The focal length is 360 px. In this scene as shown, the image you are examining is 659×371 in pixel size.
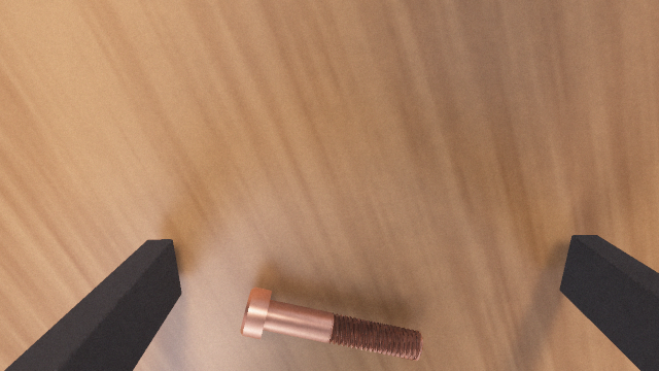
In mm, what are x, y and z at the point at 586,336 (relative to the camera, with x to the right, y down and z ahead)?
(76, 45, 108)

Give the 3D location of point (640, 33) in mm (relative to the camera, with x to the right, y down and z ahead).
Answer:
(67, -33, 79)

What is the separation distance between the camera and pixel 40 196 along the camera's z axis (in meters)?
0.091

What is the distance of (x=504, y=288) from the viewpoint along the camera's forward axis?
0.102 meters

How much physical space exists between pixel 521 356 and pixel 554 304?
0.020m

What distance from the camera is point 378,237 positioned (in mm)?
96

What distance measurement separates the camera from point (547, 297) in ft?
0.337

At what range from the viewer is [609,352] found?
0.362 feet

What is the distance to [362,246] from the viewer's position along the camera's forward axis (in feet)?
0.317

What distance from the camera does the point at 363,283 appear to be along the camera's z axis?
10.1 centimetres

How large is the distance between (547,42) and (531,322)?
0.077m

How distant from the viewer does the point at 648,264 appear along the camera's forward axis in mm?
99

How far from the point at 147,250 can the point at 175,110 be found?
0.110 feet
